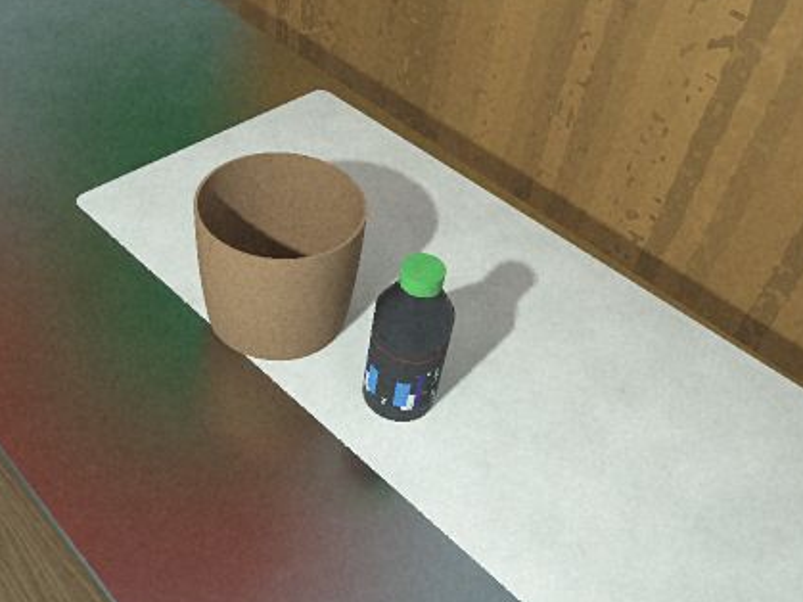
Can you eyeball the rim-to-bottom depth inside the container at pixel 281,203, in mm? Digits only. 105
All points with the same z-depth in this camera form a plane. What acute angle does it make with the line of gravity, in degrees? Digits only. 44
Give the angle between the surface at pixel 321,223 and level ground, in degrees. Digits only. 87
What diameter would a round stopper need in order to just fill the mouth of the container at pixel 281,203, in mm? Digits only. 124
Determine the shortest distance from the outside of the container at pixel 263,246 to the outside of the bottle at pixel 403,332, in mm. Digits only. 37
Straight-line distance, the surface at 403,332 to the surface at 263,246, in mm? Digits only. 208
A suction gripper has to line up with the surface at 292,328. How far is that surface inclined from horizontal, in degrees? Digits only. 86
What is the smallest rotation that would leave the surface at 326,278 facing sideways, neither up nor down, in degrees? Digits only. 1
